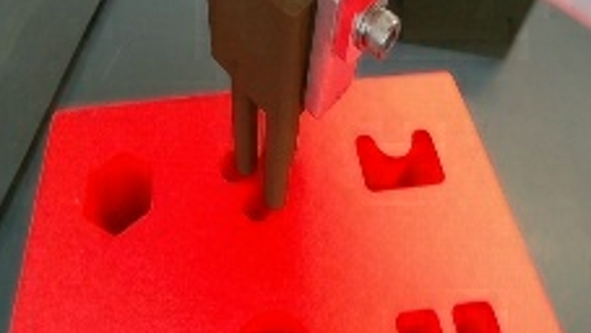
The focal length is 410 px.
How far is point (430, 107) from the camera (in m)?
0.226
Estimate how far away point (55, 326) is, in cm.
17.0
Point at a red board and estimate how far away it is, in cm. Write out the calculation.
Pixel: (410, 303)
Edge pixels: (24, 265), (529, 265)
Apparent size = 529 - 24 = 505 px
Actual size ~ 22.8 cm
Distance = focal length * actual size / apparent size = 410 * 22.8 / 505 = 18.5 cm
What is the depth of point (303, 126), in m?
0.220
